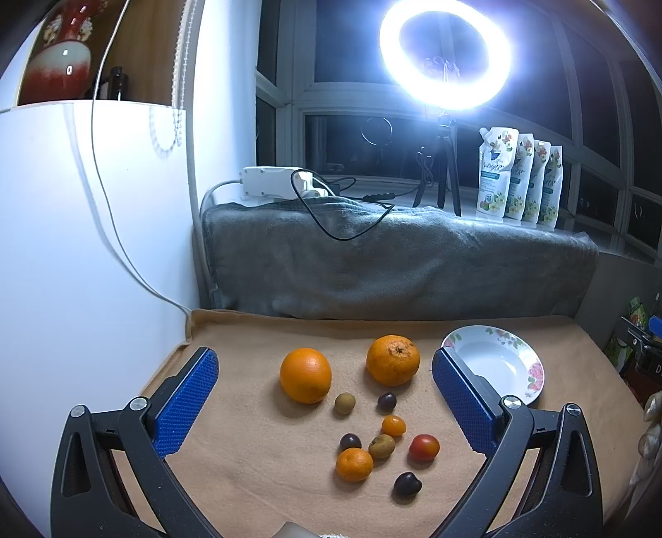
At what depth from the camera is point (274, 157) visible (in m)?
0.97

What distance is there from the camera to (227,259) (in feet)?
1.35

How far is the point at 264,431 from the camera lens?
0.809 feet

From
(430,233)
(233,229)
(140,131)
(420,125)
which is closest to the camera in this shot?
(140,131)

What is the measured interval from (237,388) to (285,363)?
0.275 feet

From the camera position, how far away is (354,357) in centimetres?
36.4

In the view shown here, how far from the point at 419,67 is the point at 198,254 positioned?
527 mm

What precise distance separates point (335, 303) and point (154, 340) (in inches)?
11.16

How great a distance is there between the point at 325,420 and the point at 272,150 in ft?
3.26

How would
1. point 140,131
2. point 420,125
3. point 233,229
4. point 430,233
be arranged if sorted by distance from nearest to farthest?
point 140,131
point 430,233
point 233,229
point 420,125

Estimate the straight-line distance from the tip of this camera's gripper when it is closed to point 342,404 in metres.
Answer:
0.19

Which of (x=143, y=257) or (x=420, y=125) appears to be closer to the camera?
(x=143, y=257)

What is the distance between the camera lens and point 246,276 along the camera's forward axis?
0.42 meters

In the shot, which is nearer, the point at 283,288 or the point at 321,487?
the point at 321,487

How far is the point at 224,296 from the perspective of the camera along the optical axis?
0.42 metres

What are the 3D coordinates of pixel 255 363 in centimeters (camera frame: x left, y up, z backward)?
(10.2, -12.9, -34.8)

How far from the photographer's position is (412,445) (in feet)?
0.70

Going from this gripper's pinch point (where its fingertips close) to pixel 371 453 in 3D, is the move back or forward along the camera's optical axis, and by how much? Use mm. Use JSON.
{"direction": "forward", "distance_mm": 82}

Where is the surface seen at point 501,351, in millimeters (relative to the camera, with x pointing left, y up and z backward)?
(-288, -125, -331)

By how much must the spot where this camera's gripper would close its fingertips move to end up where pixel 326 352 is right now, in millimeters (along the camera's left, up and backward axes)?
(-1, -82, -242)

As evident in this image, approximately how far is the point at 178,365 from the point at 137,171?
285 mm

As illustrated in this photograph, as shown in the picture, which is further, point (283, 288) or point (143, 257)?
point (283, 288)

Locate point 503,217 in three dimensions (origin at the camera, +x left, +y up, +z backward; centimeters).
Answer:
(-43.6, 14.2, -50.2)

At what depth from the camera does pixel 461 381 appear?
78 millimetres

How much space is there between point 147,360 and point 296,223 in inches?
11.88

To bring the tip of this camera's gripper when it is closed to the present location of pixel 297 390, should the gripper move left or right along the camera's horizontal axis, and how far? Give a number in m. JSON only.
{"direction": "left", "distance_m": 0.032}

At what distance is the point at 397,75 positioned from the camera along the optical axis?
0.34 meters
